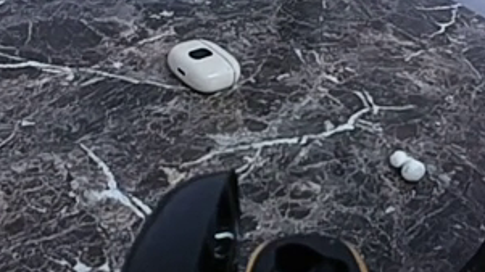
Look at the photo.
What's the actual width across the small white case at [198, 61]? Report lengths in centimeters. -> 5.2 cm
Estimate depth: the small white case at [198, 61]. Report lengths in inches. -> 15.8 in
